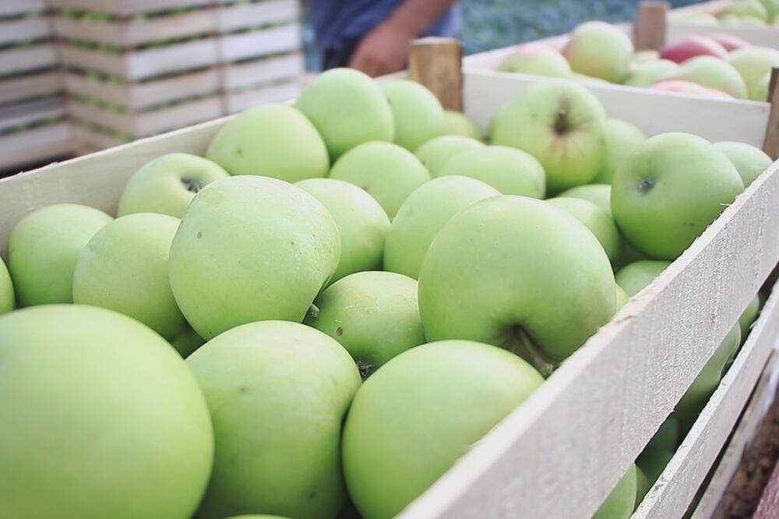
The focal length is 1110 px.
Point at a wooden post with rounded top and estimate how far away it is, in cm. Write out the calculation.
Pixel: (438, 68)
Endpoints: (423, 38), (459, 111)
Apparent size = sqrt((459 - 423)^2 + (111 - 38)^2) = 81 px
True size ≈ 6.5 cm
Depth = focal length * true size / apparent size = 1110 * 6.5 / 81 = 89.1 cm
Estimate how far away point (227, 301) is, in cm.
55.8
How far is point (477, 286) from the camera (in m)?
0.53
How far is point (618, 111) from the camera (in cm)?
81.9
